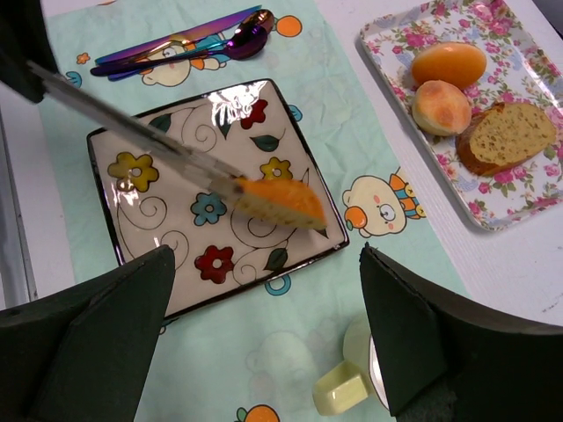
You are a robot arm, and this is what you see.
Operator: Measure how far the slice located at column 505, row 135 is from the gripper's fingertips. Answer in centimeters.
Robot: It measures 35.8 centimeters.
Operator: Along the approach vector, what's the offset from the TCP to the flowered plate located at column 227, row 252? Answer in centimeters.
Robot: Around 10.2 centimeters forward.
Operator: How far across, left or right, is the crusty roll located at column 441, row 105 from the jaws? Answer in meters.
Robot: Around 0.173 meters right.
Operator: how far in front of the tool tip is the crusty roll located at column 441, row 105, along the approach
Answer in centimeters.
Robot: Still 23.9 centimeters.
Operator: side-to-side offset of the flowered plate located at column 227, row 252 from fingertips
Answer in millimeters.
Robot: It comes to 47 millimeters left.
